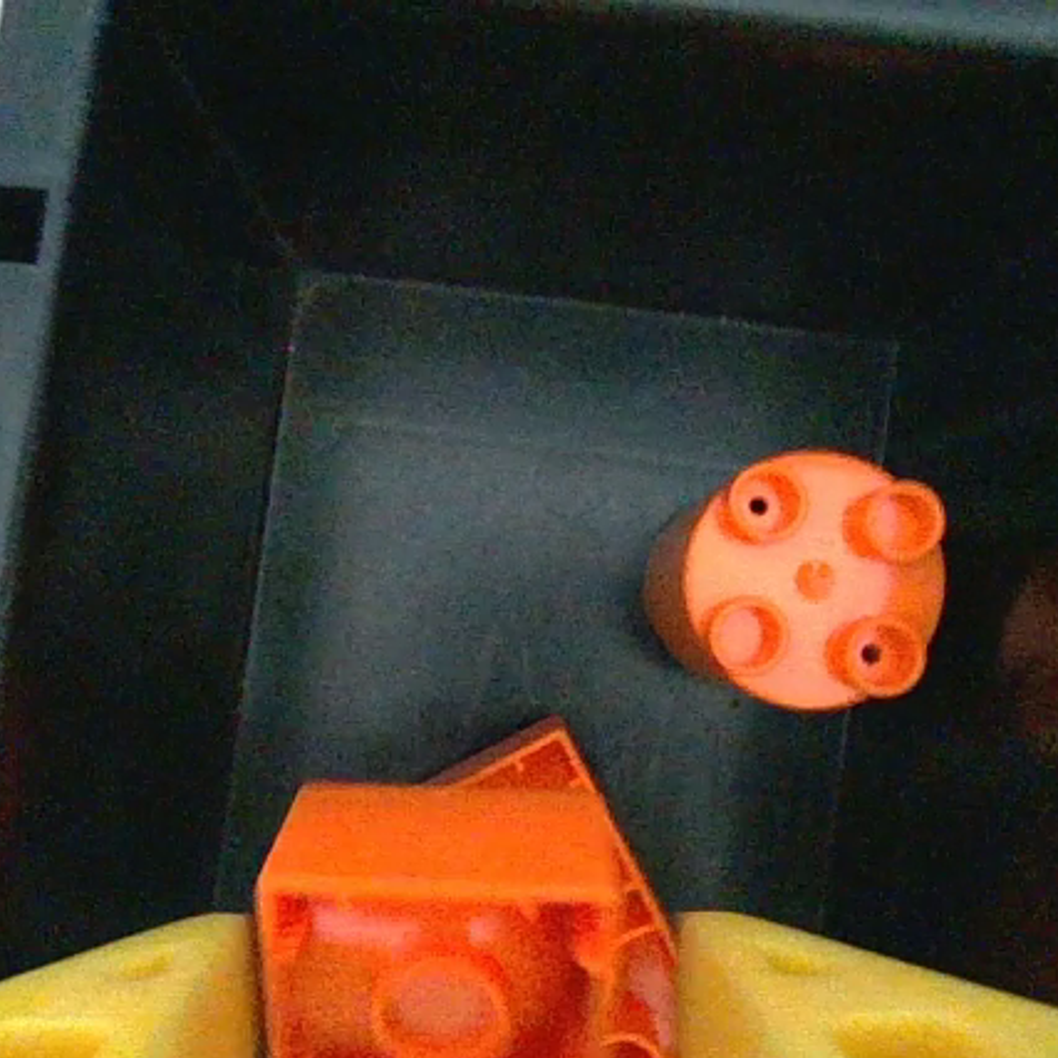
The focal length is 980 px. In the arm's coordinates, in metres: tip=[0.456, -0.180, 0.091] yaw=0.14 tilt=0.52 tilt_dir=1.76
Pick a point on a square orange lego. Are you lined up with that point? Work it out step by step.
Square orange lego: at (447, 979)
Going straight down, the gripper lands at: (464, 966)
Offset right in the picture ~ -0.002 m
Offset up in the picture ~ 0.000 m
Picture right, in the arm's axes = (cos(yaw), sin(yaw)) = (cos(0.14), sin(0.14)) = (0.990, 0.140)
Picture up, in the arm's axes = (-sin(yaw), cos(yaw)) = (-0.140, 0.990)
Move = offset right * picture right + offset up * picture up = -0.002 * (0.990, 0.140) + 0.000 * (-0.140, 0.990) = (-0.002, 0.000) m
New position = tip + move = (0.456, -0.180) + (-0.002, 0.000) = (0.454, -0.180) m
Length of the move = sqrt((-0.002)**2 + 0.000**2) = 0.002 m
Lined up (within 0.02 m)? 0.002 < 0.02, so yes
